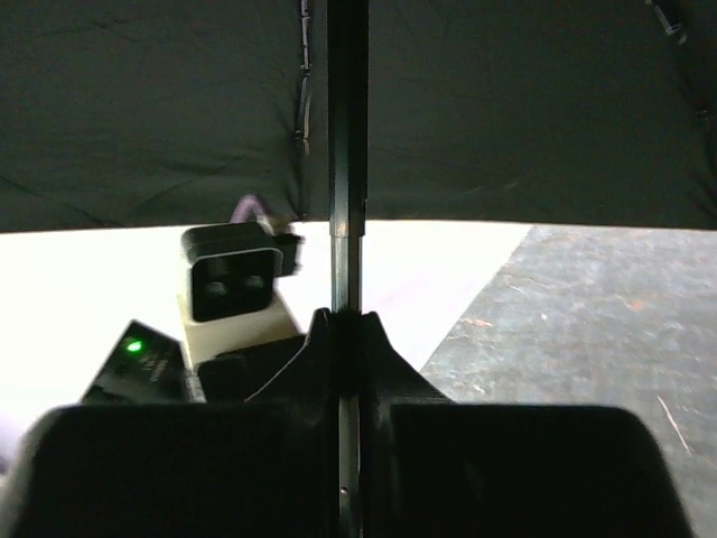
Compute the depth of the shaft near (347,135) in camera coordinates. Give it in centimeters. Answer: 10.7
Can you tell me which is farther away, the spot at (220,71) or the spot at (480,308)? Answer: spot at (480,308)
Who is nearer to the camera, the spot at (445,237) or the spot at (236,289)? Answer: spot at (236,289)
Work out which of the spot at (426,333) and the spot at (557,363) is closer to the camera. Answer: spot at (557,363)
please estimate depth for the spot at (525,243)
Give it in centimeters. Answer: 80.4
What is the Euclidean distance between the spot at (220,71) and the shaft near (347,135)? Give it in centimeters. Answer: 39.6
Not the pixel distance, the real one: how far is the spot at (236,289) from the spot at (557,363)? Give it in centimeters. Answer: 53.3
